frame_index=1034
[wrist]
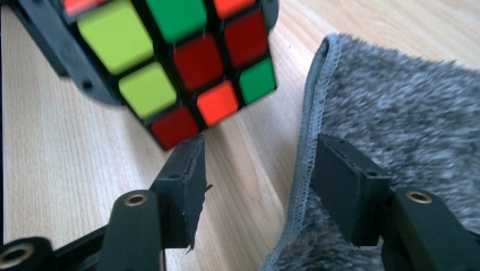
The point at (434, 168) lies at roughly 4.0in from the camera.
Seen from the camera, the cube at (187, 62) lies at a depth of 3.4in.
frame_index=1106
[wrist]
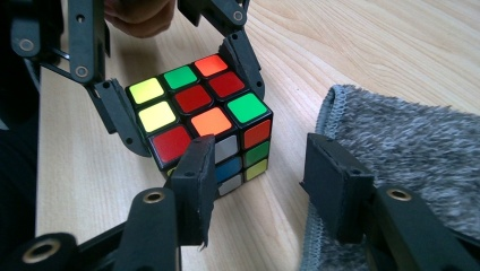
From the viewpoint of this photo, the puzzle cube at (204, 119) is 4.6in away.
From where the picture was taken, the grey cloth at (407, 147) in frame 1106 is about 4.7in away.
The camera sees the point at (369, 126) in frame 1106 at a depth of 4.8in.
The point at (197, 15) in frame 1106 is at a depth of 5.9in.
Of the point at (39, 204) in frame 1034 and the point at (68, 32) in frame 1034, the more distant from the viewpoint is the point at (39, 204) in frame 1034.
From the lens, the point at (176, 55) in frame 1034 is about 3.3in away.
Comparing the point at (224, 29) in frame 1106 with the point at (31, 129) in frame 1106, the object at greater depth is the point at (31, 129) in frame 1106.
